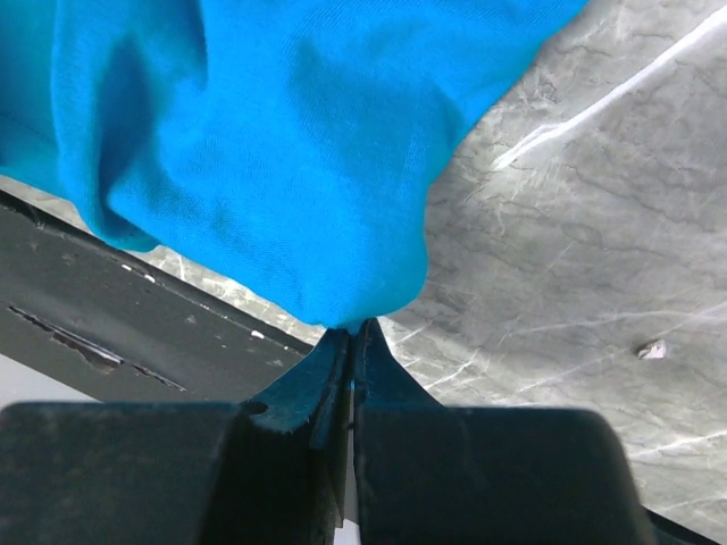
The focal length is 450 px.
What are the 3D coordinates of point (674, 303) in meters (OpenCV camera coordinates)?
(0.091, 0.010, 0.133)

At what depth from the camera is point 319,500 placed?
62mm

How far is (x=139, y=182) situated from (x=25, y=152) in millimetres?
53

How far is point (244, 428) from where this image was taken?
37mm

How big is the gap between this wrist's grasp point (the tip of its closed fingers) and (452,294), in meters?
0.035

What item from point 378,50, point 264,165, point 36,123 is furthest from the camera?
point 36,123

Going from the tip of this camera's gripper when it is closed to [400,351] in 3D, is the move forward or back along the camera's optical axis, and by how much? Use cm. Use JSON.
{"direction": "forward", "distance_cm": 2.8}

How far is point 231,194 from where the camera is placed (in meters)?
0.140

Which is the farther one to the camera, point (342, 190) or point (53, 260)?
point (53, 260)

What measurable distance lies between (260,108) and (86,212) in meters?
0.077

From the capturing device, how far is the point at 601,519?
0.094ft

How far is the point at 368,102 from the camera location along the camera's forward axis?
0.115m

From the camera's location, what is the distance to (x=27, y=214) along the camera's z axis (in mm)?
190

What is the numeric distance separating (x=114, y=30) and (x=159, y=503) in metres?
0.139

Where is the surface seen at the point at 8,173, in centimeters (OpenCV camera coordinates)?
(-13.6, -3.6, 16.5)

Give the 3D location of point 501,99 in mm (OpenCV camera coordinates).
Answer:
(33, -44, 114)

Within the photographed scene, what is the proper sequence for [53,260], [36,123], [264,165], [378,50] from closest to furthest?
[378,50] → [264,165] → [36,123] → [53,260]

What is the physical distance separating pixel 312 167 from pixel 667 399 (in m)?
0.143

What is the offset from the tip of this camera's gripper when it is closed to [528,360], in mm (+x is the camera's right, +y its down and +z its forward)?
(62, 14, 12)

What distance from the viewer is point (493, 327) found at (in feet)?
0.516

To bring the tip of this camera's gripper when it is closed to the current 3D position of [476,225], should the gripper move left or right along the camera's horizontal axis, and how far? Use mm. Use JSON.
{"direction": "right", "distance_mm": 37}

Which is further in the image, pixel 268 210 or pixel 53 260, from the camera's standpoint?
pixel 53 260

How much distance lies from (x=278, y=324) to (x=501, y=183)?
108mm

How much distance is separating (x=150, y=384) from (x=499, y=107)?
0.694 feet

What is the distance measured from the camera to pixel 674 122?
10.7cm

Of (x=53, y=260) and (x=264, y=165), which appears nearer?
(x=264, y=165)

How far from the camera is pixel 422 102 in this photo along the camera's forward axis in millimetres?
114
